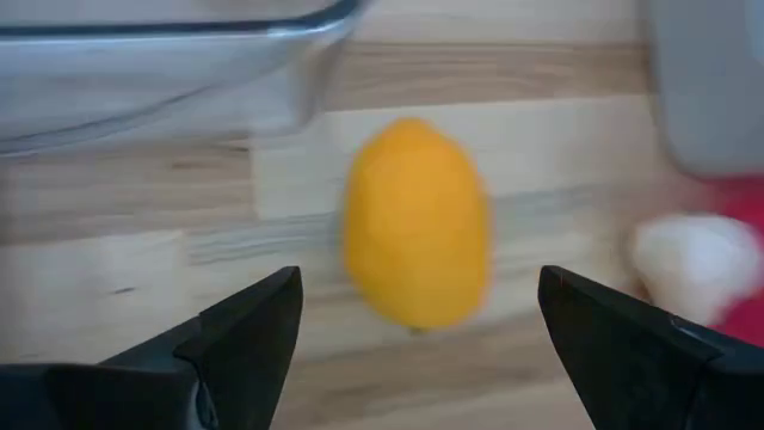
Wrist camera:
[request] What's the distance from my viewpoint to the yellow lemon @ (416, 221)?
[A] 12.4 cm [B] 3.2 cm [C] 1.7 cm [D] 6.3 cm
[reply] [A]
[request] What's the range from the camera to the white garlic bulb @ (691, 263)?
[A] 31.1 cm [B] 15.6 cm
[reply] [B]
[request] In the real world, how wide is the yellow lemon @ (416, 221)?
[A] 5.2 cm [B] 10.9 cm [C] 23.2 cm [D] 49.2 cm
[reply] [A]
